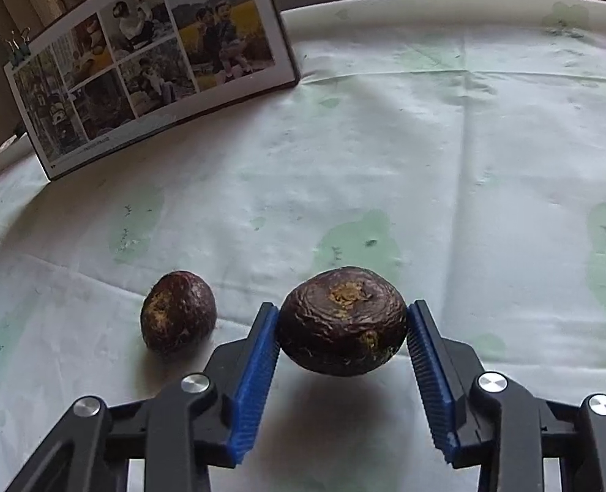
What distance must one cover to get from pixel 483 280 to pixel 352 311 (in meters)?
0.060

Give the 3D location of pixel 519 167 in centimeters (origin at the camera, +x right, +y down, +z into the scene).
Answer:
(10.4, -3.6, 15.7)

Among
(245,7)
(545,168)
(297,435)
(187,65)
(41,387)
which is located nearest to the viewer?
(297,435)

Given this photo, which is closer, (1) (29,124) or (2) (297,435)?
(2) (297,435)

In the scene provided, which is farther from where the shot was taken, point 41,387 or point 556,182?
point 41,387

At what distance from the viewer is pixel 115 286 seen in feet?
0.668

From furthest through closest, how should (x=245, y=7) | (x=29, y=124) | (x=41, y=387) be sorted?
(x=29, y=124) > (x=245, y=7) > (x=41, y=387)

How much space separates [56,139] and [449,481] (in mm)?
410

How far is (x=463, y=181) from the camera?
0.164m

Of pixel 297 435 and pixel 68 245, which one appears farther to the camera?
pixel 68 245

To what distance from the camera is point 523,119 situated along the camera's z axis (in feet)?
0.568

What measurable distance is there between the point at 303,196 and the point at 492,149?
101mm

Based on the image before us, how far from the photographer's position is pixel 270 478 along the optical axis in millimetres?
117

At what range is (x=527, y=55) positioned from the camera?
0.203m

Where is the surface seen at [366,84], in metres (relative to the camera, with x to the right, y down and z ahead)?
(0.042, -0.110, 0.237)

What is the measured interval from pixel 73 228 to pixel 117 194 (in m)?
0.049

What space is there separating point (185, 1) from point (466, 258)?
0.878ft

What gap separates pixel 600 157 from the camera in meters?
0.141

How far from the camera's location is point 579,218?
13.0 centimetres

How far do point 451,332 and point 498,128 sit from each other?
11.8 cm

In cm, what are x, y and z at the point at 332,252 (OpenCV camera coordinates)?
(1.3, 0.3, 16.7)

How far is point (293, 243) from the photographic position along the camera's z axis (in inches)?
6.99

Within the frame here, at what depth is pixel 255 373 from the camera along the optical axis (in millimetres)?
89
